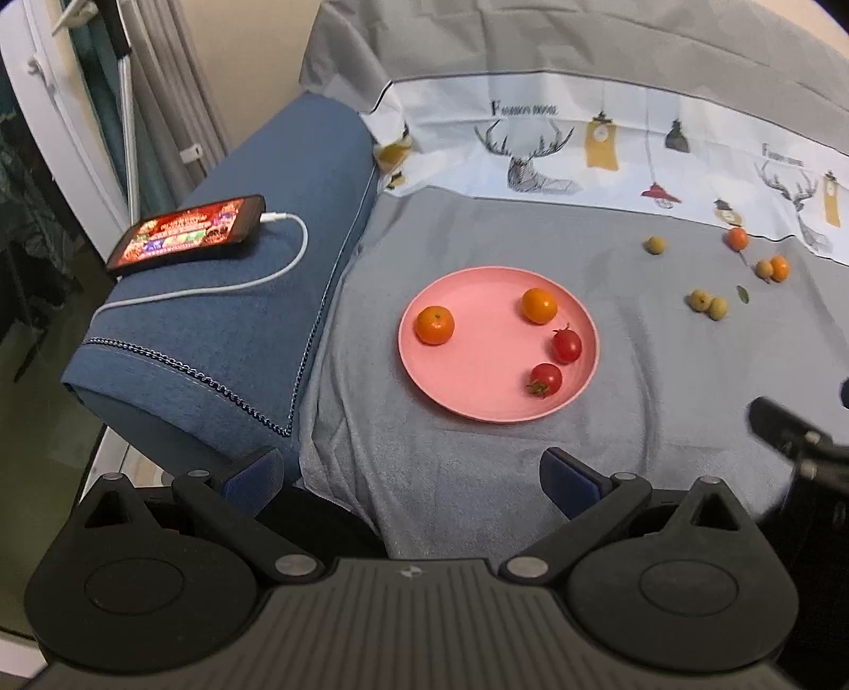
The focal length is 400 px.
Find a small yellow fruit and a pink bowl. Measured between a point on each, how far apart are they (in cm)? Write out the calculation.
Small yellow fruit: pixel (717, 310), depth ≈ 37.9 cm
Pink bowl: pixel (476, 374), depth ≈ 38.1 cm
Gap across the image ≈ 32.2 cm
Depth gap = 38.1 - 37.9 = 0.2 cm
Straight-line distance = √(gap across the image² + depth gap²) = √(32.2² + 0.2²) = 32.2 cm
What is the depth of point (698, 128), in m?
0.526
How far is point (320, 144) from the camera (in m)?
0.475
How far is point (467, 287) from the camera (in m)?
0.445
